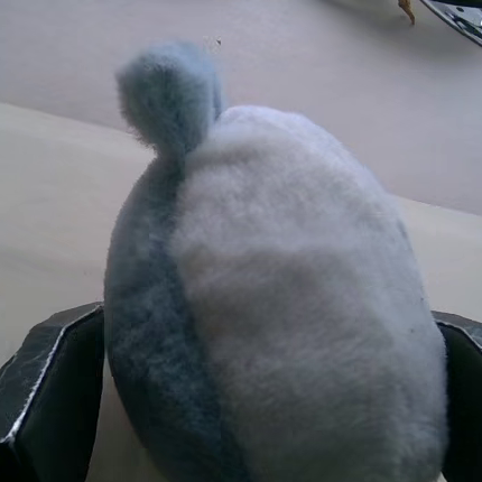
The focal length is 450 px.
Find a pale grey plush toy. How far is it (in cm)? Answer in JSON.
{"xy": [277, 314], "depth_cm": 6.8}
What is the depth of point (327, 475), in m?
0.068
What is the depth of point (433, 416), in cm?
7.1
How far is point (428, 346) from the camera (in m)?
0.072
